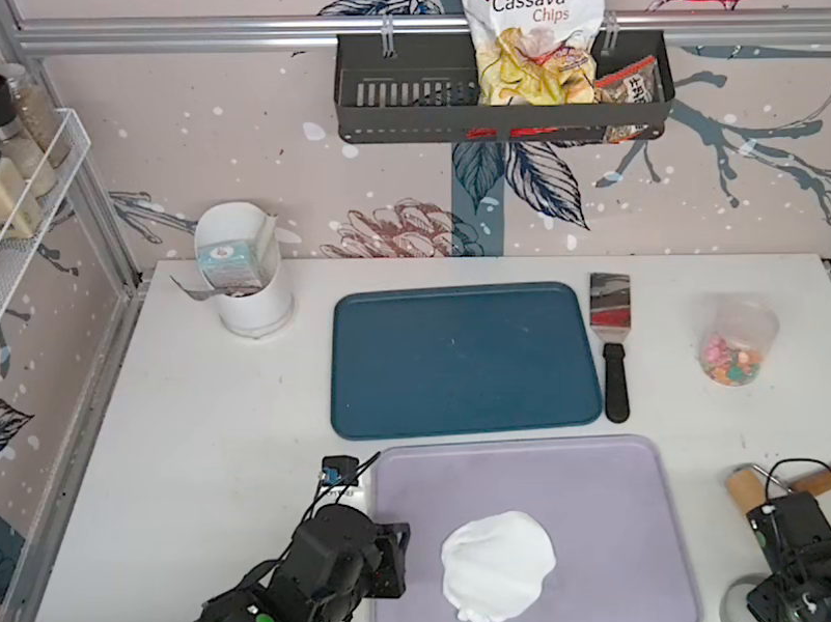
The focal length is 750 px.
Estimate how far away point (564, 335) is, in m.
1.14
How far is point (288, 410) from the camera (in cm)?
105.9
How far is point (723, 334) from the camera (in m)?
1.03
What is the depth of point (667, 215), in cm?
121.0
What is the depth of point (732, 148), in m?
1.14
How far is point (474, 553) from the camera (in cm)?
91.7
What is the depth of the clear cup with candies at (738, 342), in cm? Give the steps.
Edge pixels: (722, 383), (753, 300)
Actual size ≈ 12.5 cm
Size in the image = √((753 − 722)² + (383 − 300)²) = 89 px
Depth = focal length × actual size ÷ size in the image = 750 × 12.5 ÷ 89 = 105.3 cm
